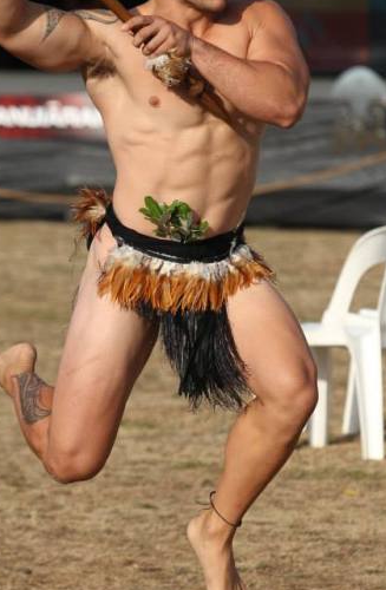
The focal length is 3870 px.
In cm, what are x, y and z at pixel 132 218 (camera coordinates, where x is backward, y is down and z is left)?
(-1171, -23, 18)

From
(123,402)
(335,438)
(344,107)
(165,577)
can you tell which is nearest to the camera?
(123,402)

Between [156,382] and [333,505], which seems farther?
[156,382]

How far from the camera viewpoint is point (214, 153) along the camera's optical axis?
11.5 m

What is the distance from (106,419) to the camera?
1151cm

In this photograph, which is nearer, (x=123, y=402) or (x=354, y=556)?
(x=123, y=402)

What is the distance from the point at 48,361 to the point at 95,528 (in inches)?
290

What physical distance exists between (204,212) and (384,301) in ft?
21.3

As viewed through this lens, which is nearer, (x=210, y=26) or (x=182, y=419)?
(x=210, y=26)

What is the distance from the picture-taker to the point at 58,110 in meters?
34.3

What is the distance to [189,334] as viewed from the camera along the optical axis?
11509mm

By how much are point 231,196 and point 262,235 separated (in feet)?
71.4

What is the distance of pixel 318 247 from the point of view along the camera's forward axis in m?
32.0

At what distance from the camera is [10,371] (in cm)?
1304

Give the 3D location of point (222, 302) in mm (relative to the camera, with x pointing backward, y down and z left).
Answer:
(-11330, 22, -86)

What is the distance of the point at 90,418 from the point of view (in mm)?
11500

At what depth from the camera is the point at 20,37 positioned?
37.4 feet

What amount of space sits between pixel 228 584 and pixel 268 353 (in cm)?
73

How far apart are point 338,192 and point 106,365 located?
22.2 meters

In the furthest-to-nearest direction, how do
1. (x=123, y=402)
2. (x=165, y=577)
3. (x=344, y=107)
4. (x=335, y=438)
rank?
1. (x=344, y=107)
2. (x=335, y=438)
3. (x=165, y=577)
4. (x=123, y=402)

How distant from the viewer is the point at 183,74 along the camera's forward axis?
36.3 ft

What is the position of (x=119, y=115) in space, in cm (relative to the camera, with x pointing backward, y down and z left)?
(-1164, -54, 22)

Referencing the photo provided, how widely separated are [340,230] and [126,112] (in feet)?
74.0
